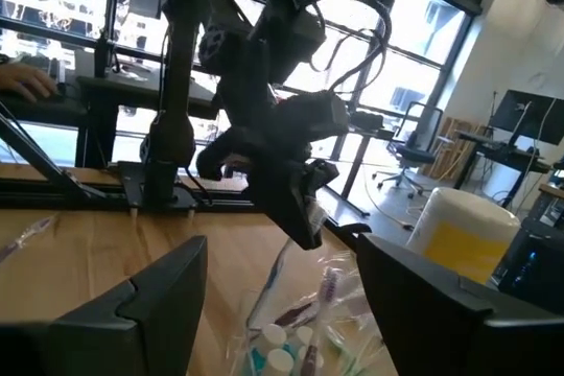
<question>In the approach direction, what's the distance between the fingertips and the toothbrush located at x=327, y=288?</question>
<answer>approx. 15 centimeters</answer>
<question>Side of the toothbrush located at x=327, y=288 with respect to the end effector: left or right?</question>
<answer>right</answer>
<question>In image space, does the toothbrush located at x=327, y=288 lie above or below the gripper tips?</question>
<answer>below</answer>
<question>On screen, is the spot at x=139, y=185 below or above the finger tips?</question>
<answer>above</answer>
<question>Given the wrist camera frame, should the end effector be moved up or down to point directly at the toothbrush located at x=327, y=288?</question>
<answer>down</answer>
